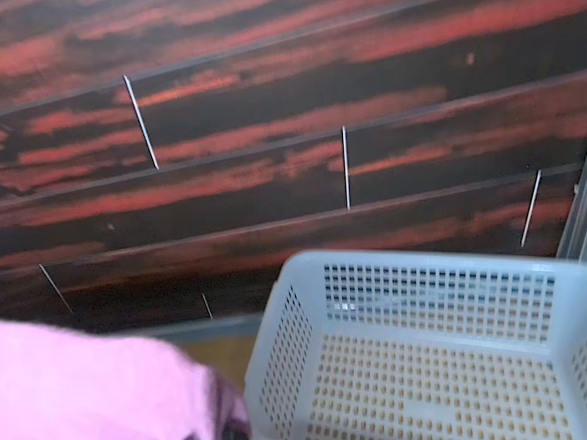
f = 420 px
Query: Estimate how far point <33, 90> lies from point <579, 127> in the physical scene. No need to be exact.
Result: The distance is about 599 millimeters.
Query: Estimate how far point <80, 194> lies from the white basket @ <438, 302> in the physical scene. No need to be exact.
Result: The distance is about 461 millimeters.
Query: Estimate how far point <174, 180> lies from point <555, 188> in the physical scene. No need to be exact.
Result: The distance is about 461 millimeters.
Query: Estimate how far point <363, 149> lies from point <567, 343> in the physical scene. No need to be exact.
Result: The distance is about 299 millimeters.
Query: what is distance of the white basket @ <438, 302> to the camera
No need to be exact.
Result: 572 millimeters from the camera.
Query: Where along the depth axis is point <33, 90>, counting from the camera? No need to be exact.
Result: Looks like 405 millimeters.
